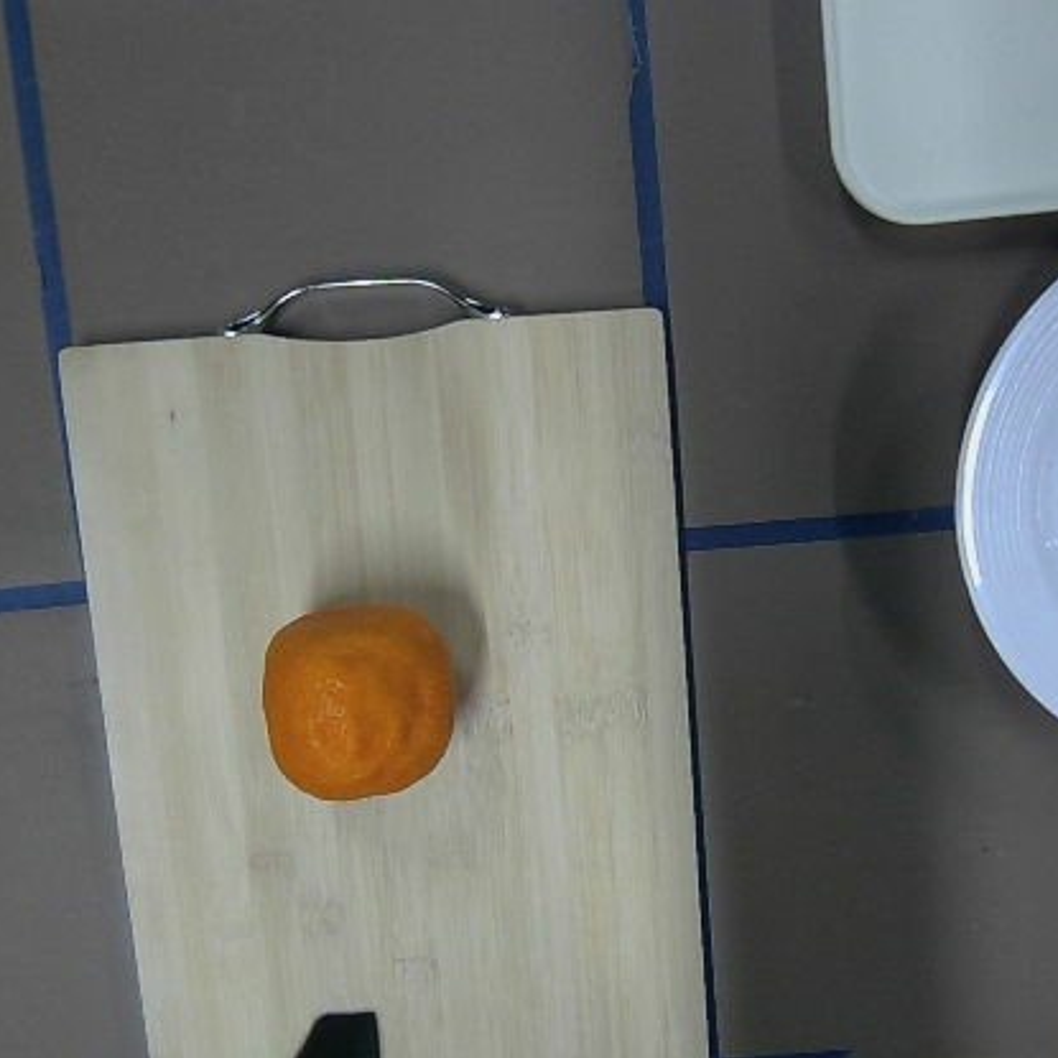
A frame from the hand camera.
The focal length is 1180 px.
What's the grasp width for the orange? Roughly is fine. Spell it out.
Three inches.
I want to know how far the wooden cutting board is from the camera. Roughly is fine. Spell it out.
Nineteen inches.
distance from camera to the orange? Roughly is fine. Spell it out.
Seventeen inches.
